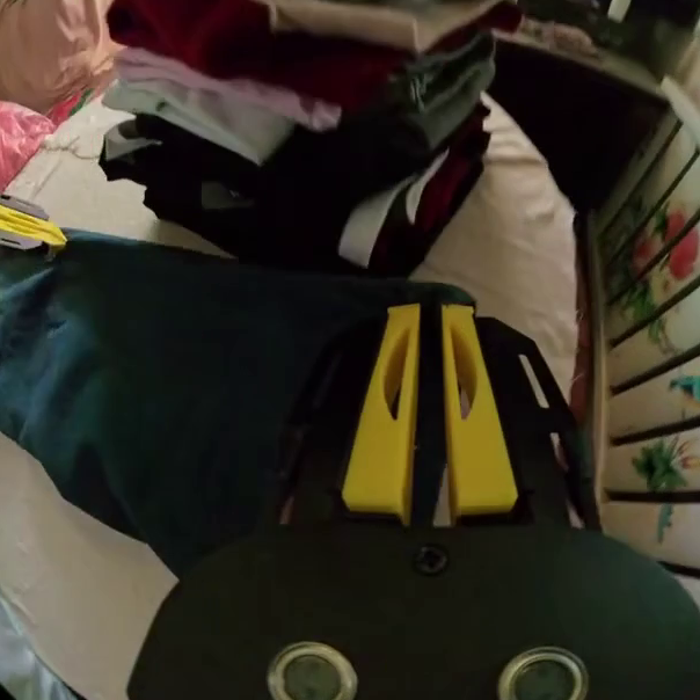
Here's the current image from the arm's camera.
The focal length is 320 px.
Looking through the camera, the spot at 394,109 is about 6.1in away.
Out of the spot at 436,107 and the spot at 656,388, closest to the camera is the spot at 436,107.
The spot at 425,182 is at a depth of 8.5in.
The distance from the spot at 210,80 to the spot at 698,230 is 29.8in.
